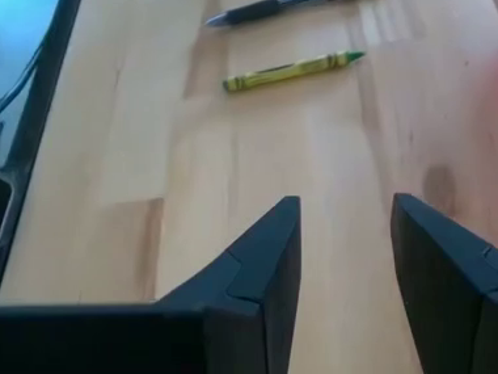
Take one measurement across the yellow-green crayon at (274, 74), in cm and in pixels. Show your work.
Actual size: about 9.2 cm
Edge pixels: (224, 86), (364, 54)
Size in pixels = sqrt((364 - 224)^2 + (86 - 54)^2) = 144 px
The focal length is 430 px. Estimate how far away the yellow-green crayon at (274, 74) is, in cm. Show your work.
Distance from the camera = focal length * actual size / size in pixels = 430 * 9.2 / 144 = 27.5 cm
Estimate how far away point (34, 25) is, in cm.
161.0
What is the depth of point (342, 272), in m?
0.209
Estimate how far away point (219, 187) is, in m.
0.244
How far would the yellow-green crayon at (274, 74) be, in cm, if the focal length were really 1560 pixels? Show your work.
Distance from the camera = focal length * actual size / size in pixels = 1560 * 9.2 / 144 = 99.7 cm
